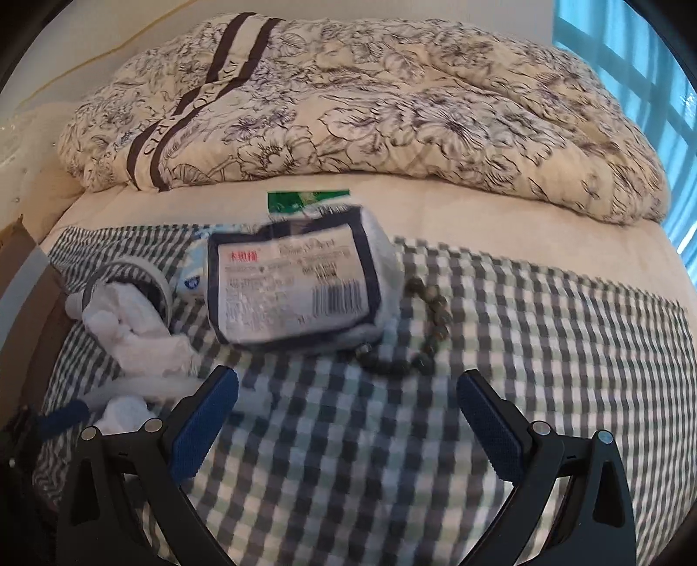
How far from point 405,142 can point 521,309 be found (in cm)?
20.6

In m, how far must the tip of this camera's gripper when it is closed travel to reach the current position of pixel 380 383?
0.04

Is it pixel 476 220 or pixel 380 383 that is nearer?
pixel 380 383

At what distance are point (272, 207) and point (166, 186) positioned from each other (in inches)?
12.31

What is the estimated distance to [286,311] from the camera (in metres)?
0.17

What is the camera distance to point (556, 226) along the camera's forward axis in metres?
0.23

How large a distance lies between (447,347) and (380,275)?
65 millimetres

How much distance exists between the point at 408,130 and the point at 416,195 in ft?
0.24

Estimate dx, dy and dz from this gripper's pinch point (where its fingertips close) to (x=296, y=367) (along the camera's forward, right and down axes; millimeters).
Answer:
(38, -35, 11)

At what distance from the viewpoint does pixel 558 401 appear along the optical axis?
13.1 cm

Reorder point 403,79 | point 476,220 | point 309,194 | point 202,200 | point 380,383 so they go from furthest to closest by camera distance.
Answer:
point 403,79
point 202,200
point 476,220
point 309,194
point 380,383

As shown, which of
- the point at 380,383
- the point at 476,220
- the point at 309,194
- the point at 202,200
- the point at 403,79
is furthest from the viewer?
the point at 403,79

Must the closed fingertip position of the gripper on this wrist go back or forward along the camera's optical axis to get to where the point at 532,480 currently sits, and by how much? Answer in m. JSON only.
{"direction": "back", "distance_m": 0.088}

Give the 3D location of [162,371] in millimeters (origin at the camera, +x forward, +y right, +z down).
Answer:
(143, -124, 52)

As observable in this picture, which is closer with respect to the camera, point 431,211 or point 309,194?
point 309,194

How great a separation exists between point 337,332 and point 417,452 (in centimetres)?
8.5

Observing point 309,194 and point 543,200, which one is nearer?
point 309,194

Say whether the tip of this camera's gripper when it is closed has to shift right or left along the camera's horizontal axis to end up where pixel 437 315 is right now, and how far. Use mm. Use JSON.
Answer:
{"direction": "right", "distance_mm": 61}

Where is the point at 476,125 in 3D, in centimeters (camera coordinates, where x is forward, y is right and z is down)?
(24.5, 15.1, -19.7)

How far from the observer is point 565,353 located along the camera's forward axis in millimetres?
150

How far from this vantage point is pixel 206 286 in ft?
0.55

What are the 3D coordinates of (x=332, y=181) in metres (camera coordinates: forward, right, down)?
(0.304, -0.019, -0.134)

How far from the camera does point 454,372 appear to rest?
0.507ft

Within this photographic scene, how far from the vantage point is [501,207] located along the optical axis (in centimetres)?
25.6

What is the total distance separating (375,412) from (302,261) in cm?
10.3

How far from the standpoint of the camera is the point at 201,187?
1.111 feet

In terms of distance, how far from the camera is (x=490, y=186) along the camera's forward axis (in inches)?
10.42
